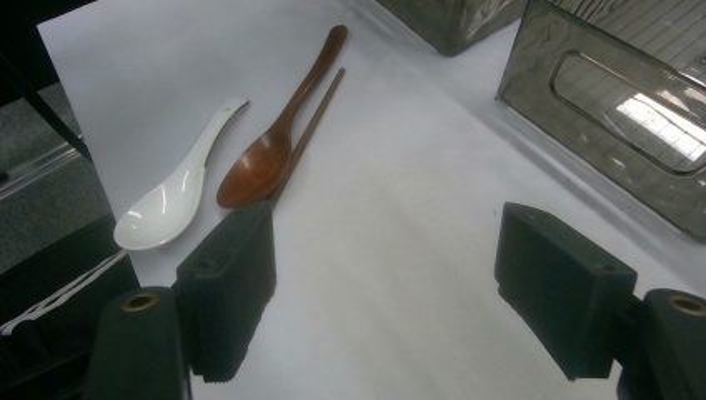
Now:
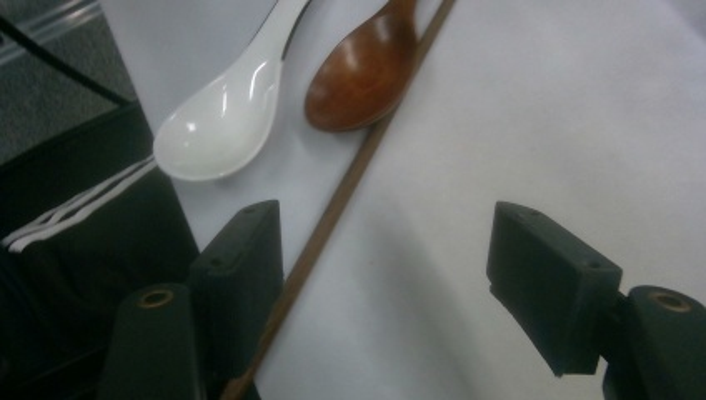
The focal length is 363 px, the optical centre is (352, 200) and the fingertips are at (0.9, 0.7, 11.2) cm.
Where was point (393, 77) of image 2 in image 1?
[279, 169]
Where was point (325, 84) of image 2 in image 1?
[233, 179]
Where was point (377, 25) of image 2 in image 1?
[263, 139]
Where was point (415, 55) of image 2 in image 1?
[293, 155]
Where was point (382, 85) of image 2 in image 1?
[272, 175]
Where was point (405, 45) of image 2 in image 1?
[285, 150]
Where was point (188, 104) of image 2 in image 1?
[140, 202]
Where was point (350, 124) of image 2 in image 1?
[247, 202]
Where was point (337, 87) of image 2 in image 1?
[241, 180]
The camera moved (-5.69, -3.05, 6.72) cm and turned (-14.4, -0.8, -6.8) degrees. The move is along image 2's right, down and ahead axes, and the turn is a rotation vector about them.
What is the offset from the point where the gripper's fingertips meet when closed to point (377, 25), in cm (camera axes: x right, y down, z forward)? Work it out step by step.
Same point in image 1: (263, 139)
Lens distortion: small
Corrected for the turn = (263, 139) rotated by (14.4, 0.8, 6.8) degrees = (275, 28)
Disparity in x = 275 - 377 = -102 px
Pixels from centre = 275 - 352 = -77 px
Depth = (focal length * move right - pixels from centre * move ahead) / disparity = (363 * (-5.69) - (-77) * 6.72) / (-102) = (-2065.47 - (-517.44)) / (-102) = -1548.03 / (-102) = 15.2 cm
Right of the camera = (x - centre x) * depth / focal length = (377 - 352) * 15.2 / 363 = 1.0 cm
Down from the camera = (y - centre y) * depth / focal length = (25 - 200) * 15.2 / 363 = -7.3 cm
From the fingertips = (right, down, depth) - fingertips = (1.0, -7.3, 15.2) - (0.9, 0.7, 11.2) = (0.1, -8.0, 4.0) cm
Between the fingers? no
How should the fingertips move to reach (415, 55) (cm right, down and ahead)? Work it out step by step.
Same point in image 1: (293, 155)
Lens distortion: small
Corrected for the turn = (293, 155) rotated by (14.4, 0.8, 6.8) degrees = (306, 51)
Disparity in x = 306 - 415 = -109 px
Pixels from centre = 306 - 352 = -46 px
Depth = (focal length * move right - pixels from centre * move ahead) / disparity = (363 * (-5.69) - (-46) * 6.72) / (-109) = (-2065.47 - (-309.12)) / (-109) = -1756.35 / (-109) = 16.1 cm
Right of the camera = (x - centre x) * depth / focal length = (415 - 352) * 16.1 / 363 = 2.8 cm
Down from the camera = (y - centre y) * depth / focal length = (55 - 200) * 16.1 / 363 = -6.4 cm
From the fingertips = (right, down, depth) - fingertips = (2.8, -6.4, 16.1) - (0.9, 0.7, 11.2) = (1.9, -7.1, 4.9) cm
Between the fingers? no
